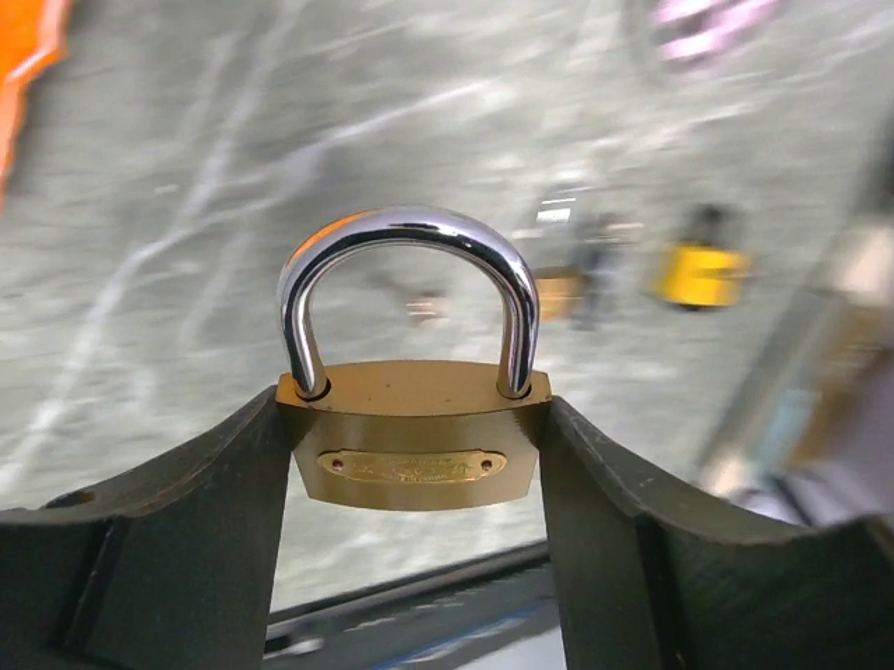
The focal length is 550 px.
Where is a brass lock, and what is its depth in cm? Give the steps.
Position in the image: (408, 436)
Opposite edges: (289, 358), (532, 358)
Apparent span = 532 - 289 = 243 px
Physical span ≈ 5.5 cm
Depth = focal length × physical span / apparent span = 550 × 5.5 / 243 = 12.4 cm
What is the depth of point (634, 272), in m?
0.344
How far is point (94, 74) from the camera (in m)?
0.154
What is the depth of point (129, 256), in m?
0.184
